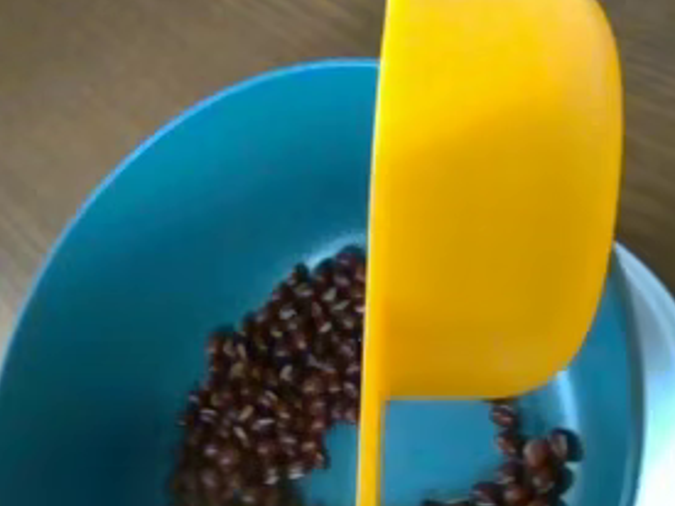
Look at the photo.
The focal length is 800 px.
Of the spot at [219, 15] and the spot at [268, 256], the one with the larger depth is the spot at [219, 15].
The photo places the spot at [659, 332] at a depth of 20.1 centimetres.
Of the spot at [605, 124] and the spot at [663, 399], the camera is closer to the spot at [605, 124].
